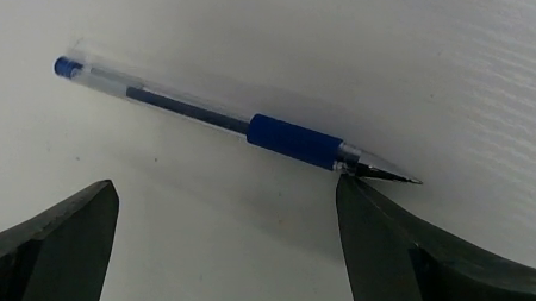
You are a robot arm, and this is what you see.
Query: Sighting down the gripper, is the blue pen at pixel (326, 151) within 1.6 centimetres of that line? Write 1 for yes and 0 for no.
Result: 0
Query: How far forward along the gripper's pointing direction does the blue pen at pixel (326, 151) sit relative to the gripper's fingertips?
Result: Around 0.7 centimetres.
